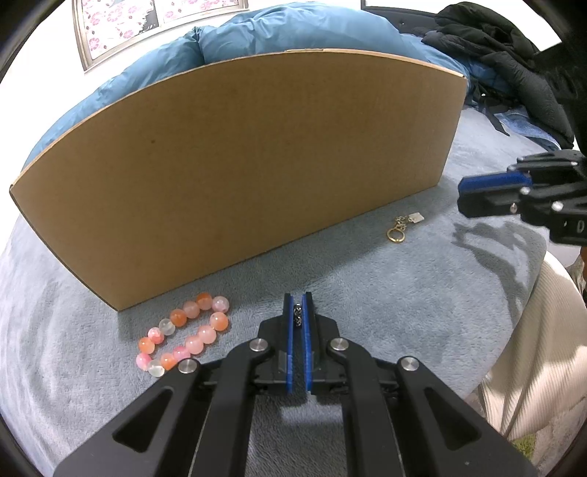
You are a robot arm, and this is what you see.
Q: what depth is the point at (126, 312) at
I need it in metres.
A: The range from the camera to the point at (126, 312) is 0.118 metres.
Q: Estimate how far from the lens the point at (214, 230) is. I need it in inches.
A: The point at (214, 230) appears at a camera distance of 4.4 inches.
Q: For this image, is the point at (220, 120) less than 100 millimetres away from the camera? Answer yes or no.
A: yes
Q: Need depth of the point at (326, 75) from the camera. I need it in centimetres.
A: The depth of the point at (326, 75) is 7.4 centimetres.
